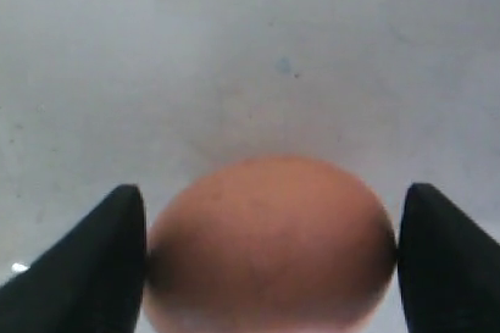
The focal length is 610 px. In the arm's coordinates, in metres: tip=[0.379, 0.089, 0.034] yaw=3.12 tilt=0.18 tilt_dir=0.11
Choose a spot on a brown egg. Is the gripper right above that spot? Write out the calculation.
Brown egg: at (272, 256)
Where the gripper would land: (277, 241)
Offset right in the picture ≈ 0.001 m
Offset up in the picture ≈ 0.005 m (as if seen from straight overhead; perspective puts the point's pixel below the landing spot)
Picture right, in the arm's axes = (cos(yaw), sin(yaw)) = (cos(3.12), sin(3.12)) = (-1.000, 0.022)
Picture up, in the arm's axes = (-sin(yaw), cos(yaw)) = (-0.022, -1.000)
Move = offset right × picture right + offset up × picture up = 0.001 × (-1.000, 0.022) + 0.005 × (-0.022, -1.000) = (-0.001, -0.005) m
New position = tip + move = (0.379, 0.089) + (-0.001, -0.005) = (0.378, 0.084) m
Length of the move = √((-0.001)² + (-0.005)²) = 0.005 m
Lined up (within 0.02 m)? 0.005 < 0.02, so yes
